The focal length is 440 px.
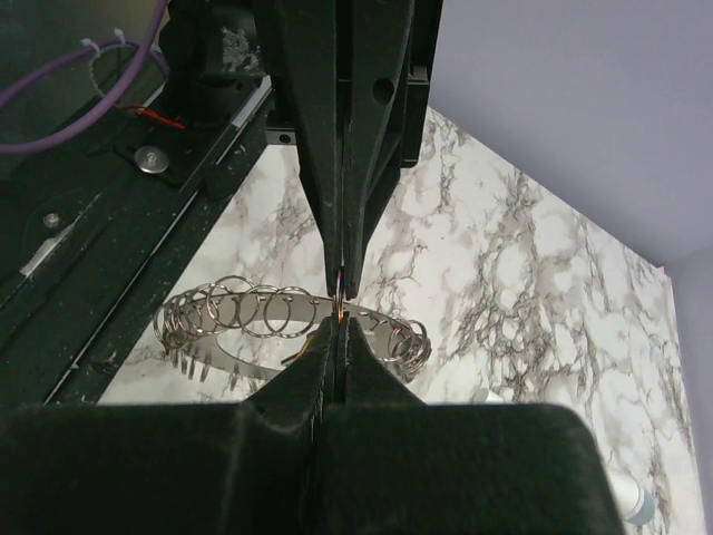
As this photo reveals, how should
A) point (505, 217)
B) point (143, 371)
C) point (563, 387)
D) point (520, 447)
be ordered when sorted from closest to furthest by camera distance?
point (520, 447) < point (143, 371) < point (563, 387) < point (505, 217)

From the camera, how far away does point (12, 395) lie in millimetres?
299

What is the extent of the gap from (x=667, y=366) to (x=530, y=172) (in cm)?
37.1

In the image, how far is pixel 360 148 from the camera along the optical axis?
167 mm

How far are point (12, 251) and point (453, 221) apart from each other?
0.463m

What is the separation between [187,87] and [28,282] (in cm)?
21.7

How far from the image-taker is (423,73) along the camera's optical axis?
190 millimetres

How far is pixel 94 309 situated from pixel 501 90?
0.596 meters

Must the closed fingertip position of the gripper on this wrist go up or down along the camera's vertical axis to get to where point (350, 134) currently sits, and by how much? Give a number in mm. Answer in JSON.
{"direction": "up", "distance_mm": 71}

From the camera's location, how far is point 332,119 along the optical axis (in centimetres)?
16.5

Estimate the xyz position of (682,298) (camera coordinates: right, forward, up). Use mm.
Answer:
(562, 753, -49)

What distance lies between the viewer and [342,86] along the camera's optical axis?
165mm

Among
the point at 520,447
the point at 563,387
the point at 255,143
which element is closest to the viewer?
the point at 520,447

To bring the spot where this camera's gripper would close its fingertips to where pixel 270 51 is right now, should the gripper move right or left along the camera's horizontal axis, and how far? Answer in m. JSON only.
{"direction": "left", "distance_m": 0.030}

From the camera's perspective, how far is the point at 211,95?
41.6 cm

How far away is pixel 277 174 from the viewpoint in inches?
18.83

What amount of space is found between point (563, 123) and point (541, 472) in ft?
2.398

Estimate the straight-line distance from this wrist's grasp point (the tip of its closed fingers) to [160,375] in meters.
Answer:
0.255

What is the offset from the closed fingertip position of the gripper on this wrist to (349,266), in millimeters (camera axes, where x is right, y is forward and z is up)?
(2, 30, 21)

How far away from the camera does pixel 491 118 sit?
683mm

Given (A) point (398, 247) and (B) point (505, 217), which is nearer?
(A) point (398, 247)

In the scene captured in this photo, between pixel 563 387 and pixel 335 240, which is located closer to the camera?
pixel 335 240

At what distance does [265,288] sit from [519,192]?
1.460 ft

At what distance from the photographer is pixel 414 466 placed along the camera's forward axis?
3.1 centimetres

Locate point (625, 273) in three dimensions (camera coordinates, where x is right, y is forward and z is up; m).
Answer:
(0.440, 0.718, -0.006)

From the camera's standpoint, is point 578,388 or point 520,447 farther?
point 578,388

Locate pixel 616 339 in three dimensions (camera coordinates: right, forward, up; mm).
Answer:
(376, 634, -102)
